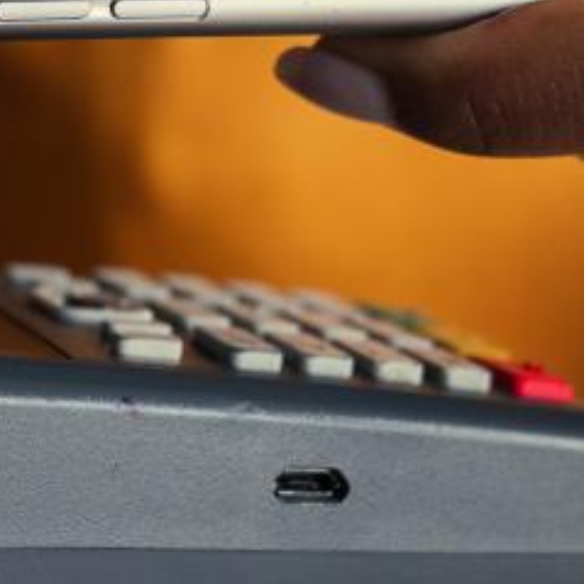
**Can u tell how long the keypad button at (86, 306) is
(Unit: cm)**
1.4 cm

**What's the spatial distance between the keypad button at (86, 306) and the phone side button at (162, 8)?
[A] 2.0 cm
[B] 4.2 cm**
B

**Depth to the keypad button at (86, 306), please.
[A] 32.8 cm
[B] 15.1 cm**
A

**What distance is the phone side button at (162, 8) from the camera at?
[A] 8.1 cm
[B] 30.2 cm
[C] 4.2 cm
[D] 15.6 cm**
B

